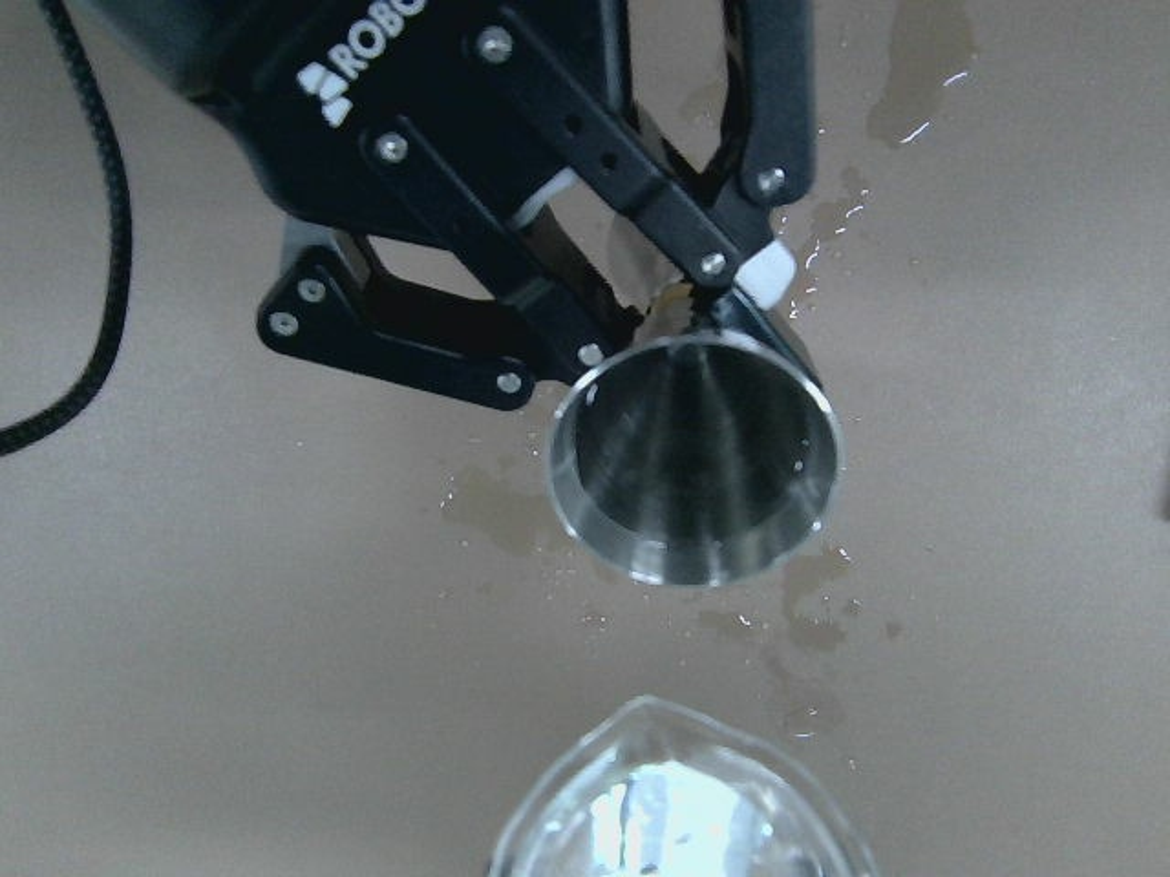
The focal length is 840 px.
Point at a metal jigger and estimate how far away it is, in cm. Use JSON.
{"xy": [697, 448], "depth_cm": 15.8}
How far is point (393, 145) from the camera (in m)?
0.151
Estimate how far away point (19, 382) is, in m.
0.377
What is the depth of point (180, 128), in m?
0.338
